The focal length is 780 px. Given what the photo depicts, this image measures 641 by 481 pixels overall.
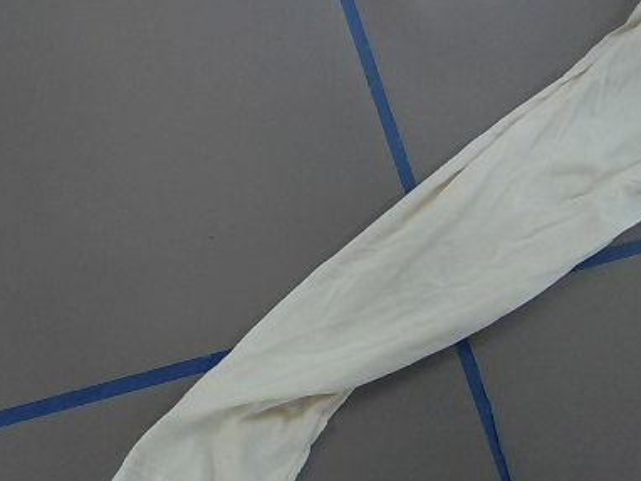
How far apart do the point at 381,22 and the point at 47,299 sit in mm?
310

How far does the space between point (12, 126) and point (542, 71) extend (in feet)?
1.26

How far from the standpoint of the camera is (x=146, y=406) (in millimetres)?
485

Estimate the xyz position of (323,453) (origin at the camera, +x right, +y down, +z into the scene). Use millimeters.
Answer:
(1, 134, 500)

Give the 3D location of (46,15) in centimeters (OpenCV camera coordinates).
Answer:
(-19.3, -15.9, 53.0)

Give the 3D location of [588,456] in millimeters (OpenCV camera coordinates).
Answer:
(172, 140, 531)

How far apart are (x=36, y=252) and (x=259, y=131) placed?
0.17m

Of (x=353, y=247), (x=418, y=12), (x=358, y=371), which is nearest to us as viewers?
(x=358, y=371)

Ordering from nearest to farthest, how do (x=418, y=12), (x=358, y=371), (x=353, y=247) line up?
1. (x=358, y=371)
2. (x=353, y=247)
3. (x=418, y=12)

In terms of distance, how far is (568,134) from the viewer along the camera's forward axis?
58.1cm

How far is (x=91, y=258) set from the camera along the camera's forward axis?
0.50 m

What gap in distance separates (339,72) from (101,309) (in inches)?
9.32

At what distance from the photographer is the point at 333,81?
56.0 cm

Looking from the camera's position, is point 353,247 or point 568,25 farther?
point 568,25

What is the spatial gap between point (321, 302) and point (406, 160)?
121 millimetres

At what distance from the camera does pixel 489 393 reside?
0.53 meters

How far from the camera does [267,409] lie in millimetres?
491

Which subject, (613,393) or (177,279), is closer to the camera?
(177,279)

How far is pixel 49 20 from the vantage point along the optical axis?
0.53 meters

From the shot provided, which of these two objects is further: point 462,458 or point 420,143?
point 420,143

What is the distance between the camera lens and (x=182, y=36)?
0.55 meters

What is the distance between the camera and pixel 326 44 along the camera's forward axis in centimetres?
56.6

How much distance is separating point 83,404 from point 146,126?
190 millimetres
